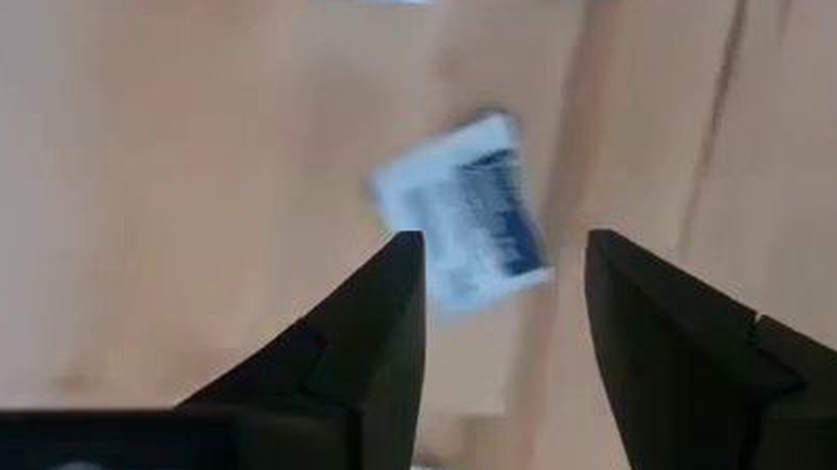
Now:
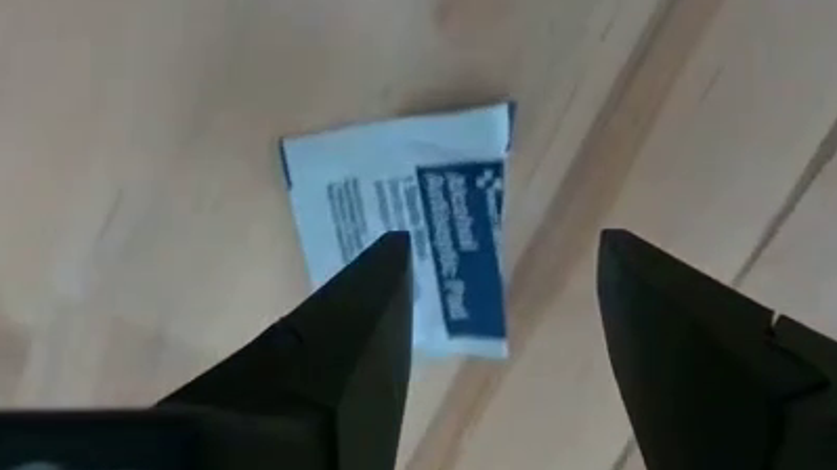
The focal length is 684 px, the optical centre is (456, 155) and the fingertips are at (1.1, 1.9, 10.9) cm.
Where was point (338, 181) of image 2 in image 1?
[410, 190]
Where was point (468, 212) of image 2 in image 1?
[498, 188]
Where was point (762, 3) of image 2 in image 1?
[643, 4]
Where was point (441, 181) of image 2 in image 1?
[477, 171]
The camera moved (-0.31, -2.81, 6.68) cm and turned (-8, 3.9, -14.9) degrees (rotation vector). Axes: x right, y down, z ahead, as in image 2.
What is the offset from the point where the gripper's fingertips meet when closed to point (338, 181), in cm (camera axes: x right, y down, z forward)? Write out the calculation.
Same point in image 1: (410, 190)
Lens distortion: small
With the camera's turn undone = (410, 190) rotated by (8, -3.9, 14.9) degrees = (368, 76)
Shift in y = 76 - 181 = -105 px
Pixels from centre = 76 - 155 = -79 px
Depth = (focal length * move down - pixels from centre * move ahead) / shift = (684 * (-2.81) - (-79) * 6.68) / (-105) = (-1922.04 - (-527.72)) / (-105) = -1394.32 / (-105) = 13.3 cm
Right of the camera = (x - centre x) * depth / focal length = (338 - 456) * 13.3 / 684 = -2.3 cm
Down from the camera = (y - centre y) * depth / focal length = (181 - 155) * 13.3 / 684 = 0.5 cm
From the fingertips = (right, down, depth) - fingertips = (-2.3, 0.5, 13.3) - (1.1, 1.9, 10.9) = (-3.4, -1.4, 2.4) cm
Between the fingers? no
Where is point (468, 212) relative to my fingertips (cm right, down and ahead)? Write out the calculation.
Same point in image 1: (498, 188)
Lens distortion: small
With the camera's turn undone = (498, 188) rotated by (8, -3.9, 14.9) degrees = (454, 97)
Shift in y = 97 - 212 = -115 px
Pixels from centre = 97 - 155 = -58 px
Depth = (focal length * move down - pixels from centre * move ahead) / shift = (684 * (-2.81) - (-58) * 6.68) / (-115) = (-1922.04 - (-387.44)) / (-115) = -1534.6 / (-115) = 13.3 cm
Right of the camera = (x - centre x) * depth / focal length = (468 - 456) * 13.3 / 684 = 0.2 cm
Down from the camera = (y - centre y) * depth / focal length = (212 - 155) * 13.3 / 684 = 1.1 cm
From the fingertips = (right, down, depth) - fingertips = (0.2, 1.1, 13.3) - (1.1, 1.9, 10.9) = (-0.9, -0.8, 2.4) cm
Between the fingers? no
